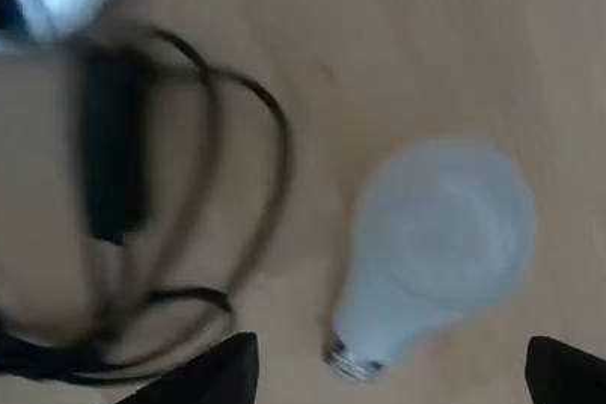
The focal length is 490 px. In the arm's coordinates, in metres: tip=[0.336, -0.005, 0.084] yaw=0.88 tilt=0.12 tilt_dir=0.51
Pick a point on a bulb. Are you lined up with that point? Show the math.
Bulb: at (440, 240)
Going straight down, the gripper lands at: (351, 225)
Offset right in the picture ≈ 0.036 m
Offset up in the picture ≈ -0.008 m
Picture right, in the arm's axes = (cos(yaw), sin(yaw)) = (cos(0.88), sin(0.88)) = (0.637, 0.771)
Picture up, in the arm's axes = (-sin(yaw), cos(yaw)) = (-0.771, 0.637)
Move = offset right × picture right + offset up × picture up = 0.036 × (0.637, 0.771) + (-0.008) × (-0.771, 0.637) = (0.029, 0.023) m
Target = tip + move = (0.336, -0.005) + (0.029, 0.023) = (0.365, 0.018) m
Distance to move = √(0.029² + 0.023²) = 0.037 m
Lined up (within 0.02 m)? 0.037 ≥ 0.02, so no
